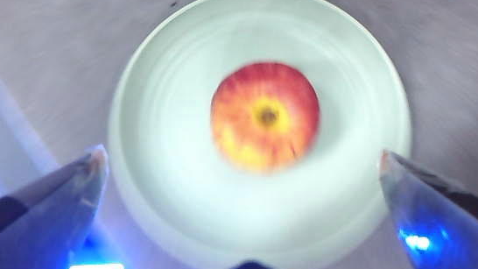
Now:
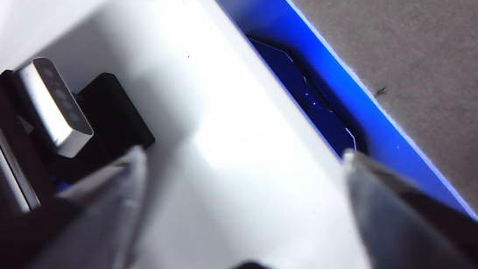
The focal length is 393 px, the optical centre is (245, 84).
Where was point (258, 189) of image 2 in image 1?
out of view
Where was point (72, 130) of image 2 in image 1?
out of view
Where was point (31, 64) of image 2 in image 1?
out of view
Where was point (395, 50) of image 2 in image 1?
out of view
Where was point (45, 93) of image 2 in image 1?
out of view
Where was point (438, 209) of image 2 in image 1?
on the gripper
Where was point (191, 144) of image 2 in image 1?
out of view
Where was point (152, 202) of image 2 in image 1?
out of view
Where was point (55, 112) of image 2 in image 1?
out of view
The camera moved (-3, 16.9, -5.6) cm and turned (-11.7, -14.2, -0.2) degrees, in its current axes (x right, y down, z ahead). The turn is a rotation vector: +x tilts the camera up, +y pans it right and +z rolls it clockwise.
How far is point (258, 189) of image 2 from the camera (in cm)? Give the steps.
Match in image 1: out of view, so can't triangulate
Depth by eye ≈ 33.4 cm
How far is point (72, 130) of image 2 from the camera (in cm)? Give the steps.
Match in image 1: out of view, so can't triangulate
Depth by eye ≈ 27.1 cm
